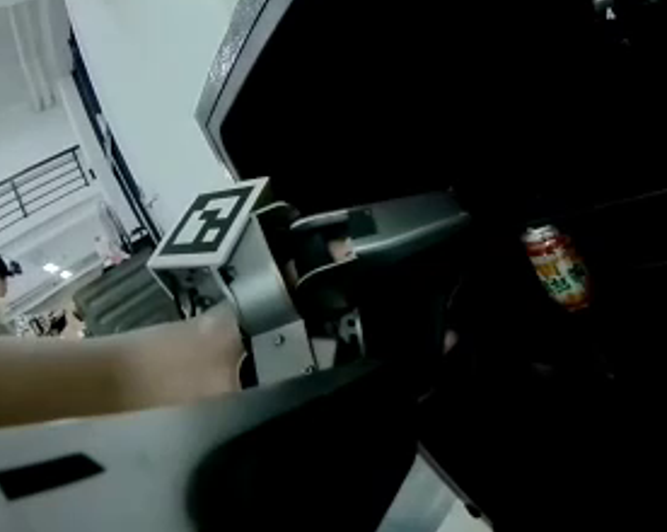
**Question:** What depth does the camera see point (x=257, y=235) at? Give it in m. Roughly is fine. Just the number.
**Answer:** 0.19

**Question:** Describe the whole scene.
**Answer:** A hand-held gripper with a black-and-white square marker on it reaches across a very dark surface, with a bare forearm visible at the left. A red, yellow and green can stands out against the dark area on the right. In the bright background at the upper left there are white walls and a dark railing.

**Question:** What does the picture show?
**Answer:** It shows a tilted view of a gripper with a square marker and a person's forearm, with a colourful can on a dark surface to the right.

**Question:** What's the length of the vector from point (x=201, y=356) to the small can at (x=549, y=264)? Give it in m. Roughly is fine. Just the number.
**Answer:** 0.32

